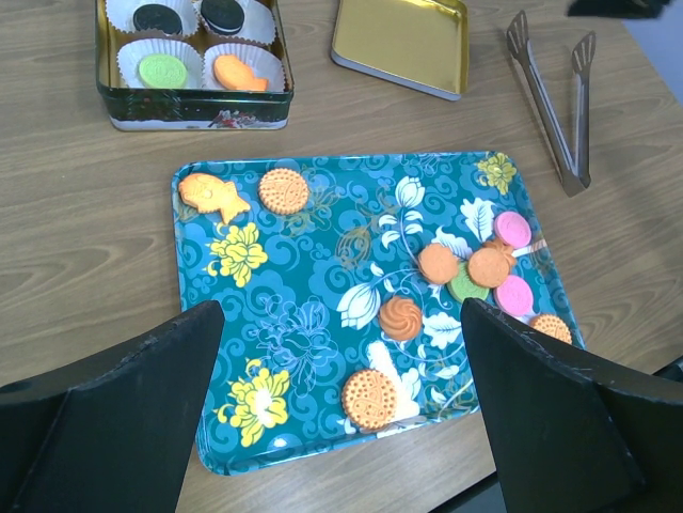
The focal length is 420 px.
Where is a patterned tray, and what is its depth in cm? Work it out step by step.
Position in the image: (311, 310)
Opposite edges: (351, 156), (376, 437)
Apparent size = √((376 − 351)² + (437 − 156)²) = 282 px
Real size ≈ 27.2 cm
Distance = focal length × real size ÷ apparent size = 420 × 27.2 ÷ 282 = 40.5 cm
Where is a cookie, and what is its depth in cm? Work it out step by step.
Position in the image: (438, 264)
Opposite edges: (423, 249), (452, 278)
Apparent size = √((452 − 423)² + (278 − 249)²) = 41 px
Real size ≈ 4.1 cm
Distance = focal length × real size ÷ apparent size = 420 × 4.1 ÷ 41 = 42.0 cm
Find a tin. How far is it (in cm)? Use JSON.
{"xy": [193, 110], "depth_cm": 38.8}
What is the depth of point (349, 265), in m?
0.403
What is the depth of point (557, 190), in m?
0.522
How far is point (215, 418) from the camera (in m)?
0.327
